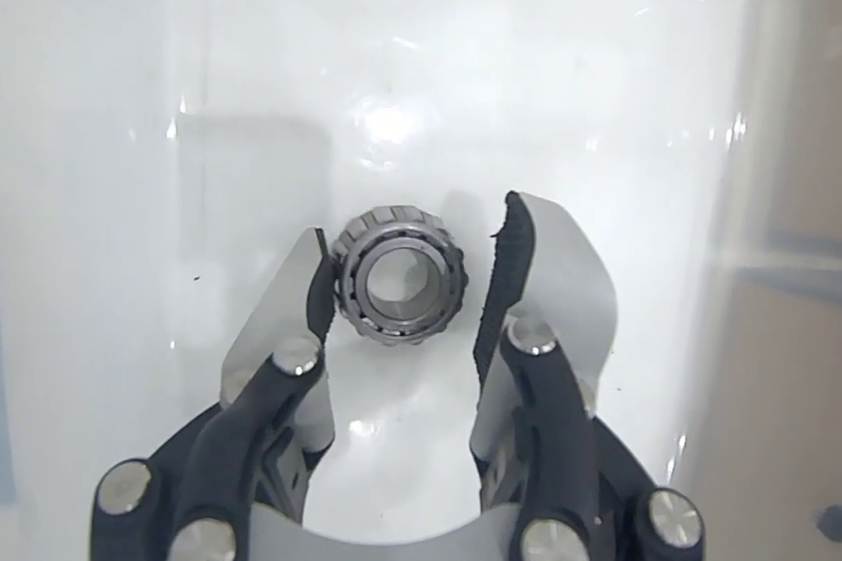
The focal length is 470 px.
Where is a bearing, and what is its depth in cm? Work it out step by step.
Location: (401, 273)
Edge pixels: (393, 205), (408, 344)
Size in the image = √((408 - 393)² + (344 - 205)²) = 140 px
True size ≈ 3.7 cm
Depth = focal length × true size / size in the image = 470 × 3.7 / 140 = 12.4 cm
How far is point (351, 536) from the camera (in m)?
0.150
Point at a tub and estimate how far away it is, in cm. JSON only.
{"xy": [572, 62], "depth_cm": 13.2}
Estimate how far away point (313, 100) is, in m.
0.125
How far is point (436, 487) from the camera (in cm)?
15.1
